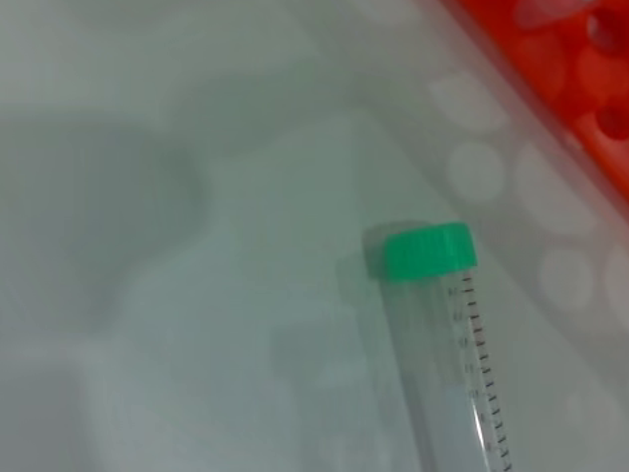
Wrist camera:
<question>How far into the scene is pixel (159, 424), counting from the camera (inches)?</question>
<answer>About 6.9 in.</answer>
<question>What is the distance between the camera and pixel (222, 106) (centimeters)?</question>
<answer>About 19.2 cm.</answer>
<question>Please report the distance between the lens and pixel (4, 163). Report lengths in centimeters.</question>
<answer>About 17.5 cm.</answer>
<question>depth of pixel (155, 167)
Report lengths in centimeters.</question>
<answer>About 18.5 cm.</answer>
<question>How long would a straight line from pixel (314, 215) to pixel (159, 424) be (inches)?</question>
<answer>About 2.3 in.</answer>
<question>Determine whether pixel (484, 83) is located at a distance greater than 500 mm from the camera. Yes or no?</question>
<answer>No.</answer>
